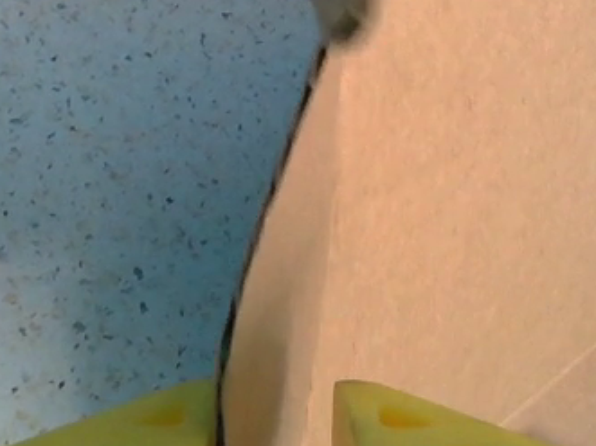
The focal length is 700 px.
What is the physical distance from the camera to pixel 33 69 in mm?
242

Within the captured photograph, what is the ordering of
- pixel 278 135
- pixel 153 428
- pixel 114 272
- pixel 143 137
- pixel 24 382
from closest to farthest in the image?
pixel 153 428 → pixel 24 382 → pixel 114 272 → pixel 143 137 → pixel 278 135

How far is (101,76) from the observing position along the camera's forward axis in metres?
0.254

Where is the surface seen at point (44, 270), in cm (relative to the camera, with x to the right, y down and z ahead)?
(-8.1, 1.5, 22.4)

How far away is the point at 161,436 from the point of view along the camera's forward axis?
75mm

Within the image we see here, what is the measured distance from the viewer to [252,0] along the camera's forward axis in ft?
0.991

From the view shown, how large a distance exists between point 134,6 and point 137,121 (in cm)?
5.1

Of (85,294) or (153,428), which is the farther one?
(85,294)

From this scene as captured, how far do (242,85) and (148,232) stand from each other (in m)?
0.078

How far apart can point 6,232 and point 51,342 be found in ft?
0.124

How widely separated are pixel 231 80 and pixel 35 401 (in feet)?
0.467

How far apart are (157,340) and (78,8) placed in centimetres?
12.8

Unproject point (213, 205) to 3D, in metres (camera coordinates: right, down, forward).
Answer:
(-0.032, -0.007, 0.261)

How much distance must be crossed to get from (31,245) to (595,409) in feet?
0.789

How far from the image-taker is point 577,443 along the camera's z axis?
29.8 cm

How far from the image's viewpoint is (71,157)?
0.784 feet

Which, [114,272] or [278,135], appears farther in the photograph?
[278,135]

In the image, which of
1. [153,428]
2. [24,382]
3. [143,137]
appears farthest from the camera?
[143,137]

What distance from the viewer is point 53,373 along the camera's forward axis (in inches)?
8.51

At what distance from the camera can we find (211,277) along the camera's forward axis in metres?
0.252

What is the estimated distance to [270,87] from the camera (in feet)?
0.958

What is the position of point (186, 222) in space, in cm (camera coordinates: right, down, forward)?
(-4.1, -0.1, 25.4)

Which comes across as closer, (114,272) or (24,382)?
(24,382)
